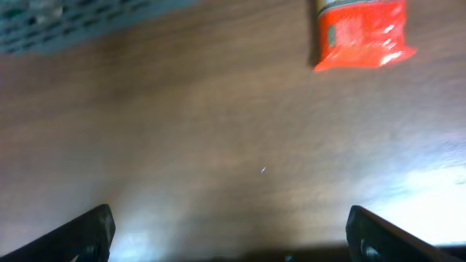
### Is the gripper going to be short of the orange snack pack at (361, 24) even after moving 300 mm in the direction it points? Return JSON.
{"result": false}

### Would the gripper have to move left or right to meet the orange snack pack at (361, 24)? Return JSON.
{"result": "right"}

